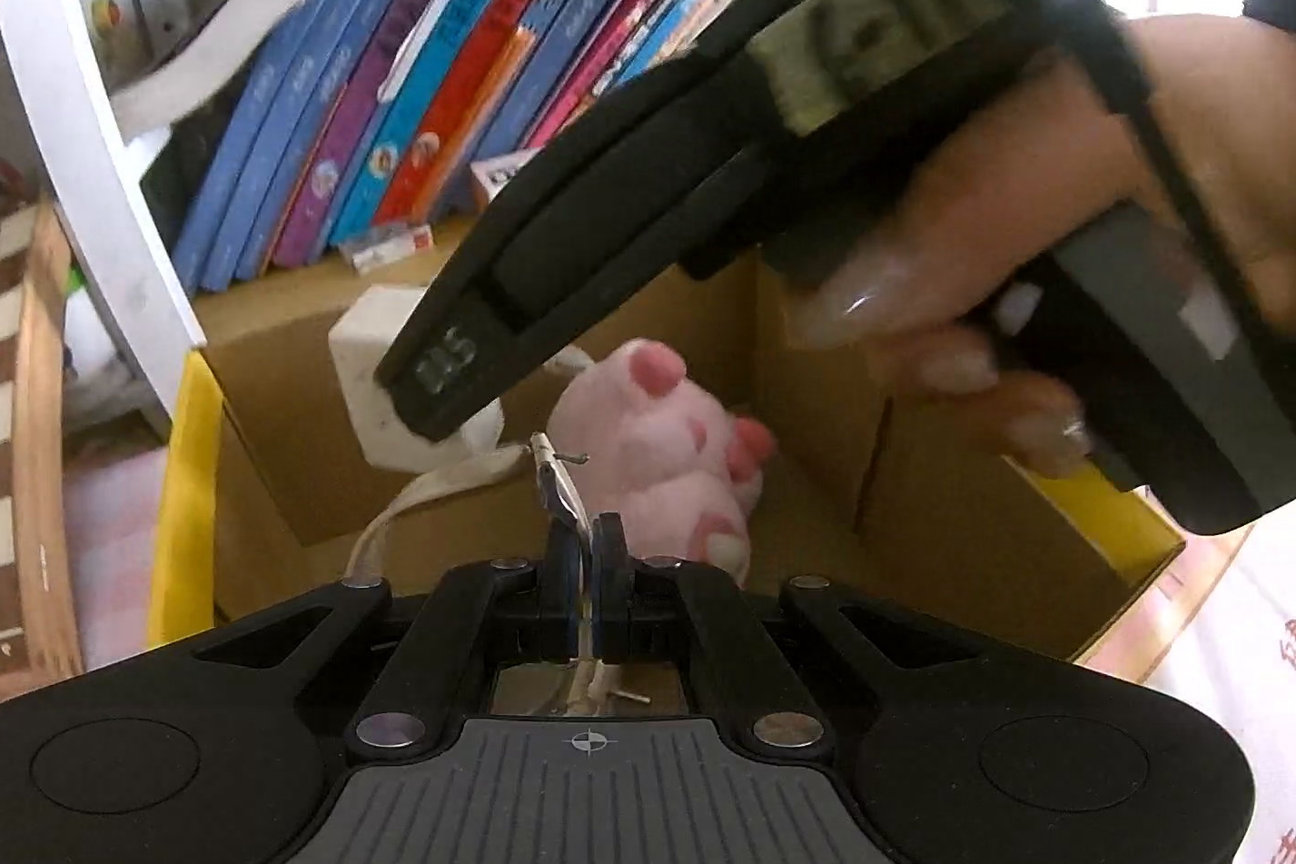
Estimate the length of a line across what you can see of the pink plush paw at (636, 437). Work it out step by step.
True size: about 8.4 cm
Edge pixels: (570, 382), (748, 532)
Size in the image = sqrt((748 - 570)^2 + (532 - 382)^2) = 233 px
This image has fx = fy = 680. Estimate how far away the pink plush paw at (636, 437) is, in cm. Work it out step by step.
Depth = focal length * true size / size in the image = 680 * 8.4 / 233 = 24.5 cm
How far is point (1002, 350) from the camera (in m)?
0.097
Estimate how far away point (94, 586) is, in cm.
26.8
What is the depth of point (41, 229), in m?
0.293
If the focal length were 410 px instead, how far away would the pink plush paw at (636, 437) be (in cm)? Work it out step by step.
Depth = focal length * true size / size in the image = 410 * 8.4 / 233 = 14.8 cm
